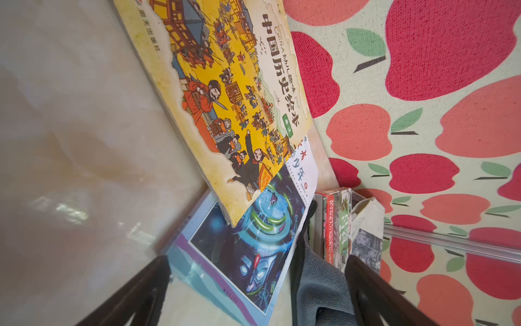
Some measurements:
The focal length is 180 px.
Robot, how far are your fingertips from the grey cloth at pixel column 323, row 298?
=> approx 266 mm
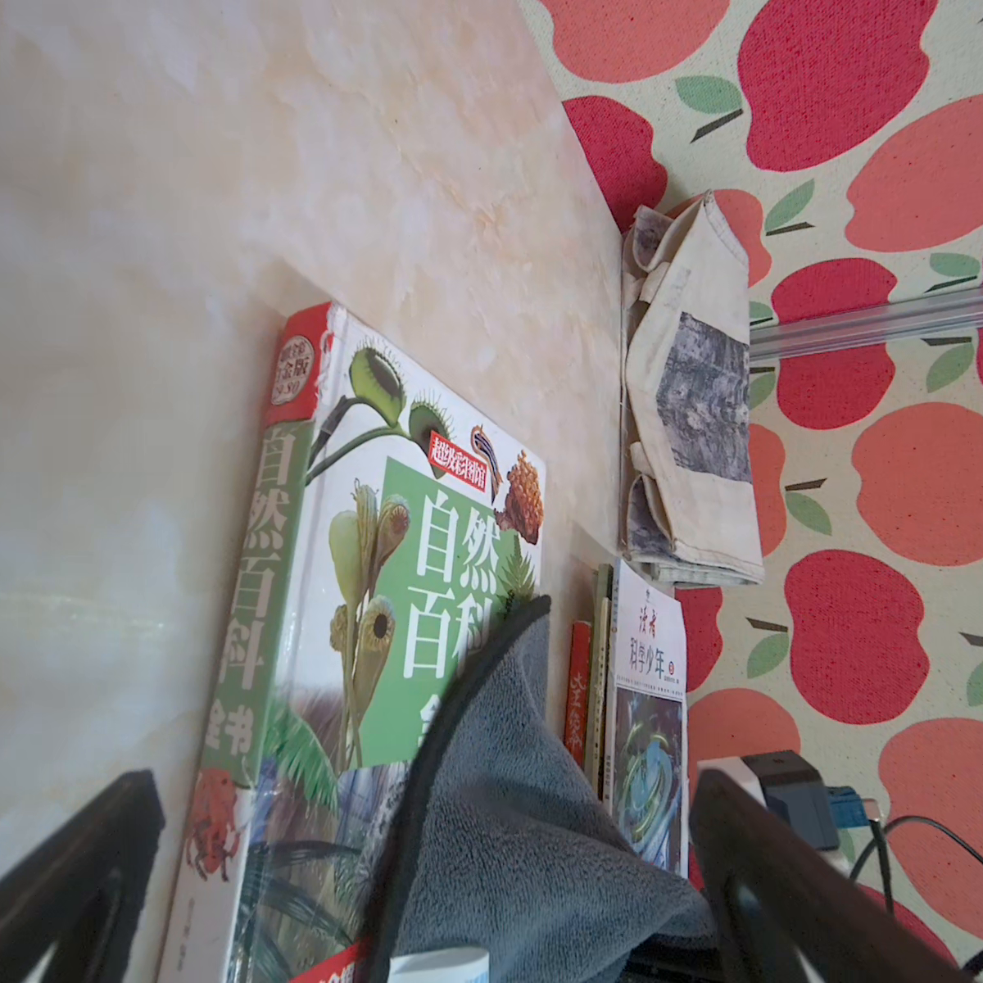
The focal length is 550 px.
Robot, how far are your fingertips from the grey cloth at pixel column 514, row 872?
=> approx 157 mm
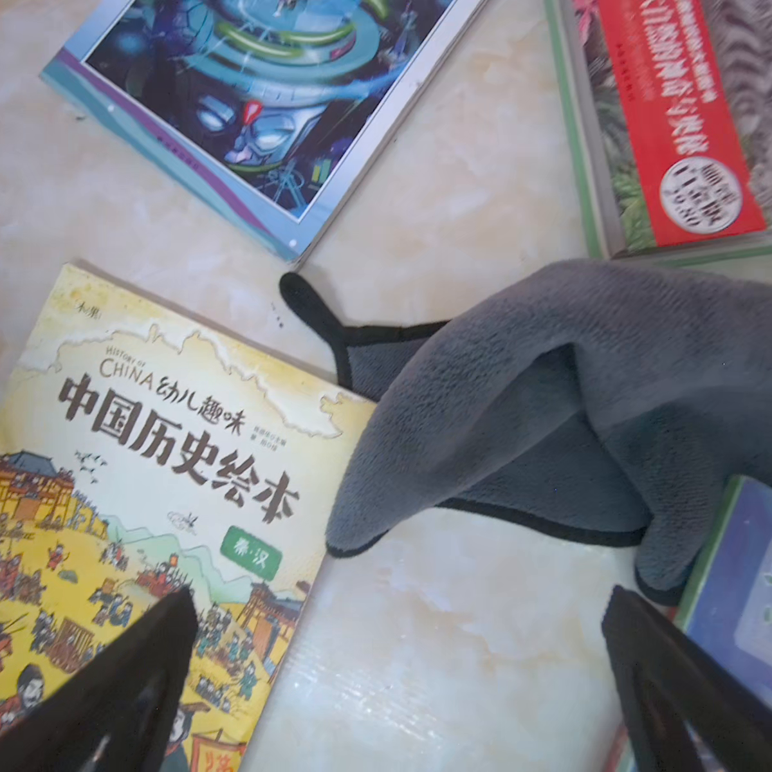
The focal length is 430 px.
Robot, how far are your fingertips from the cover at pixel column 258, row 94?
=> approx 260 mm
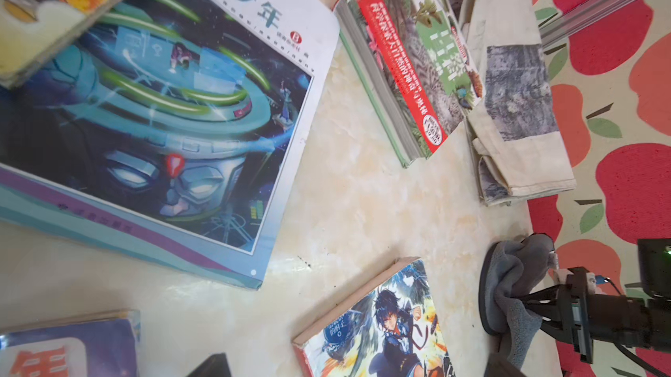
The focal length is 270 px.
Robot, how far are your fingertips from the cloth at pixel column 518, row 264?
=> approx 399 mm
